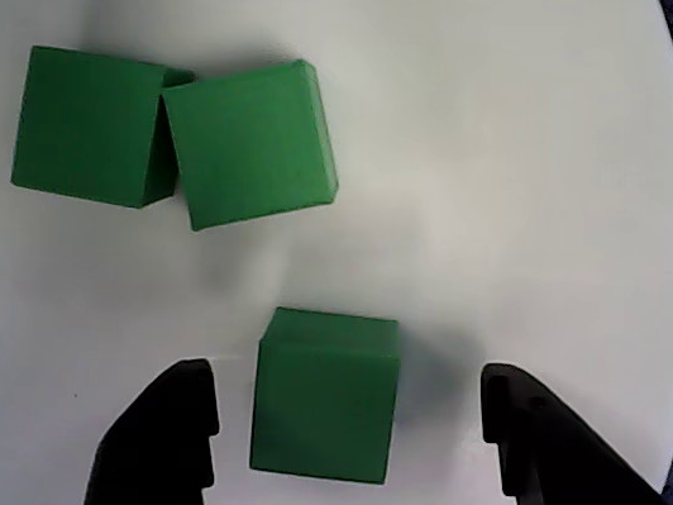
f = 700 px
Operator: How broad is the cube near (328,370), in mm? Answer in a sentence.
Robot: Edge to edge, the cube near (328,370) spans 20 mm.
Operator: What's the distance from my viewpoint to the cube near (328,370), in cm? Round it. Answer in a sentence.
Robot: The range from the camera to the cube near (328,370) is 9 cm.
